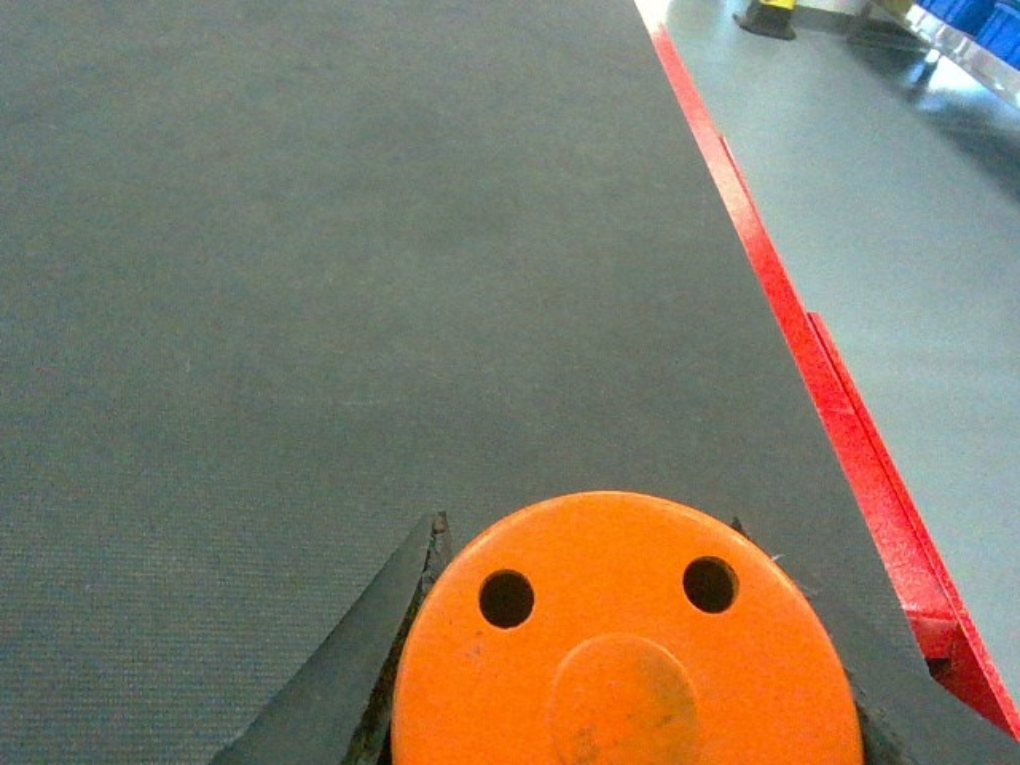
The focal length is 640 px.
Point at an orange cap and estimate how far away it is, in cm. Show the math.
Location: (623, 635)
Opposite edges: (411, 628), (823, 628)
Apparent size = 823 - 411 = 412 px
True size ~ 4.3 cm
Depth = focal length * true size / apparent size = 640 * 4.3 / 412 = 6.7 cm
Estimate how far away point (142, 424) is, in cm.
30.1
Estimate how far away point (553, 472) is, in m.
0.32
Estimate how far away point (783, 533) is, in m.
0.32
